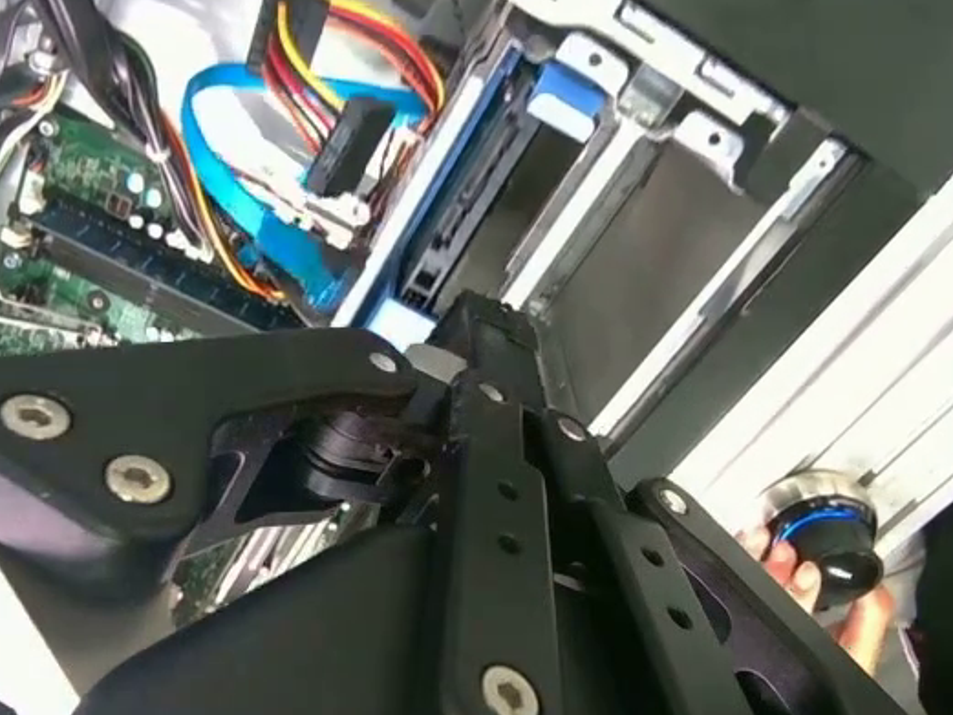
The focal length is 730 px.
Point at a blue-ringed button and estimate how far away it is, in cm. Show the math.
Position in the image: (824, 540)
Opposite edges: (789, 473), (867, 590)
Span in pixels = √((867 − 789)² + (590 − 473)²) = 141 px
Actual span ≈ 7.5 cm
Depth = focal length × actual span ÷ span in pixels = 730 × 7.5 ÷ 141 = 38.8 cm
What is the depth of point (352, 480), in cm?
11.0
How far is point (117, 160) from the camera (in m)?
0.324
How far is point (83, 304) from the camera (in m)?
0.362
